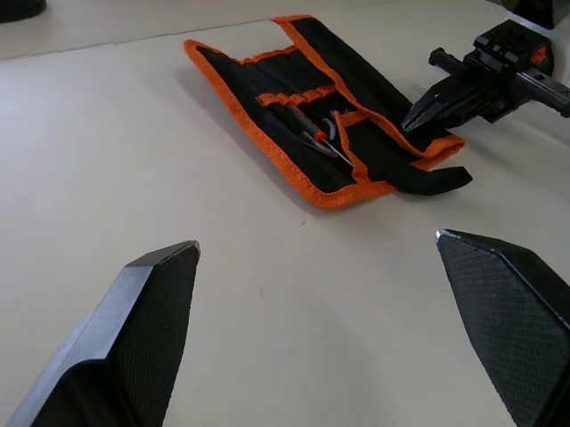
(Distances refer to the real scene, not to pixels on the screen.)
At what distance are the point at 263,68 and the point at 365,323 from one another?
20.2cm

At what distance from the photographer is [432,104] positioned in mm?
245

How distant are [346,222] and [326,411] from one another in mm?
93

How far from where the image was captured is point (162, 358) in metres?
0.073

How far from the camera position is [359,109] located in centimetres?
24.5

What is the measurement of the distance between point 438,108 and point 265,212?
0.495 ft

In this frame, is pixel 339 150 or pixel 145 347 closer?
pixel 145 347

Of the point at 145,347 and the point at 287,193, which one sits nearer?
the point at 145,347

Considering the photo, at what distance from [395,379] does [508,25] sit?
24.6 cm

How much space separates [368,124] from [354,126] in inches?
0.55

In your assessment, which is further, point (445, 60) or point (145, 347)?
point (445, 60)

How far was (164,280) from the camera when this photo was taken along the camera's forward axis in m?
0.076

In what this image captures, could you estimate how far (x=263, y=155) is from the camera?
0.205 metres

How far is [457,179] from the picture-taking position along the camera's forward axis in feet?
0.694

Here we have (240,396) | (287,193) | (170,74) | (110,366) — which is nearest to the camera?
(110,366)

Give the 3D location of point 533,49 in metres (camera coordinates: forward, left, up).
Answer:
(0.224, -0.161, 0.106)

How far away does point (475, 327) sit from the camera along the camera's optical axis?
0.271 ft

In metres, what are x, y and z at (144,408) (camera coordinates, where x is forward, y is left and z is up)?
(0.065, 0.026, -0.037)

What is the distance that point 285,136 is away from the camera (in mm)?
213

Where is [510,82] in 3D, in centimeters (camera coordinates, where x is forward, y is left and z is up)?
(23.6, -15.4, 8.9)

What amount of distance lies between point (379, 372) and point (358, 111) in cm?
17.4

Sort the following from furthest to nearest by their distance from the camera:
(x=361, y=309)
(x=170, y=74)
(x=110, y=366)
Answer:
(x=170, y=74)
(x=361, y=309)
(x=110, y=366)

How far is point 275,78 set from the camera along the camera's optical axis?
10.16 inches
